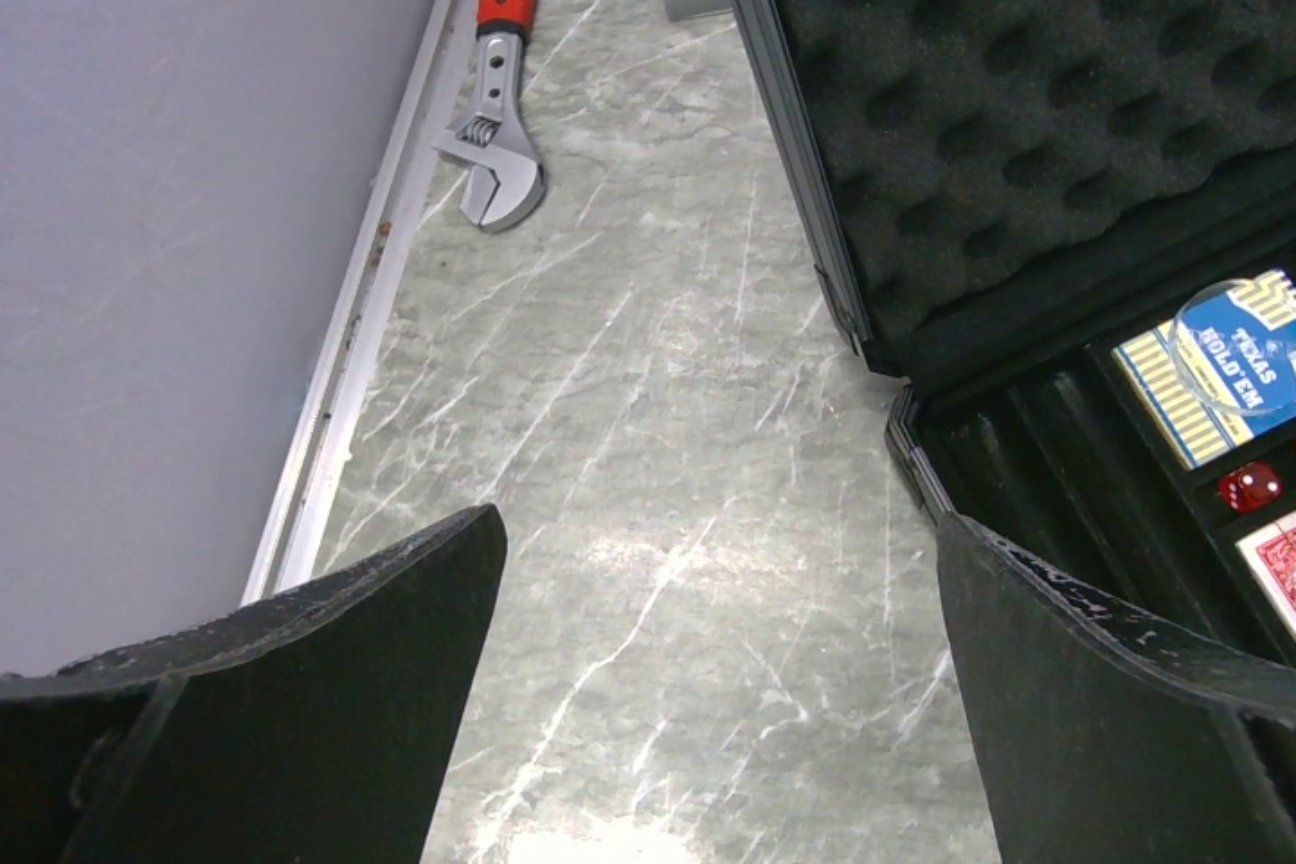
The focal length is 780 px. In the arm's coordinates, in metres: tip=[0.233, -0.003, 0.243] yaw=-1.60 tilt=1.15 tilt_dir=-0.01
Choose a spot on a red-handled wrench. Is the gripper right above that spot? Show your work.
Red-handled wrench: pixel (488, 144)
Spot straight below the gripper: (760, 600)
Gap right in the picture ≈ -0.156 m
Gap up in the picture ≈ 0.253 m
Picture right, in the arm's axes = (cos(yaw), sin(yaw)) = (cos(-1.60), sin(-1.60)) = (-0.029, -1.000)
Picture up, in the arm's axes = (-sin(yaw), cos(yaw)) = (1.000, -0.029)
Move = gap right · picture right + gap up · picture up = -0.156 · (-0.029, -1.000) + 0.253 · (1.000, -0.029) = (0.258, 0.149) m
New position = tip + move = (0.233, -0.003) + (0.258, 0.149) = (0.491, 0.146) m
Distance to move = √(0.258² + 0.149²) = 0.298 m
Lined up (within 0.02 m)? 0.298 ≥ 0.02, so no
